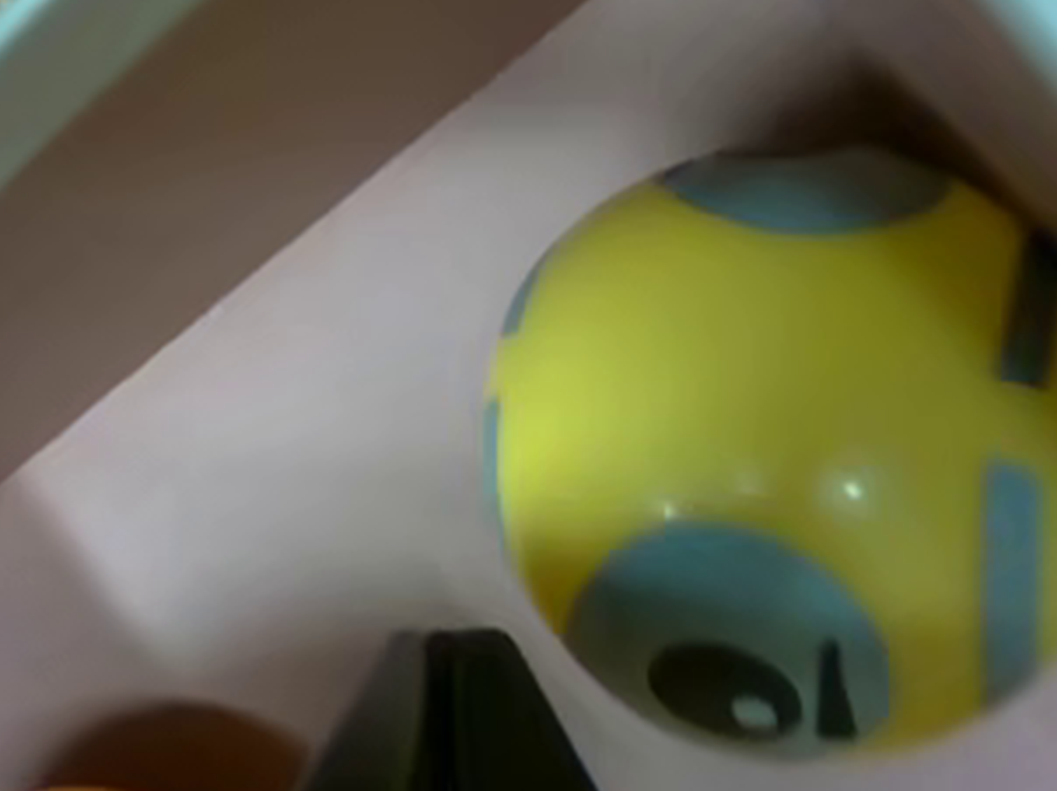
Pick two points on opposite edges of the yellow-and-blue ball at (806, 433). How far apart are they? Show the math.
True span: about 4.9 cm
Opposite edges: (787, 160), (829, 750)
Span in the image = sqrt((829 - 787)^2 + (750 - 160)^2) = 591 px
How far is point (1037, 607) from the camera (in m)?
0.087
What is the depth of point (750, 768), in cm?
14.6
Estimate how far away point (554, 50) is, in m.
0.144
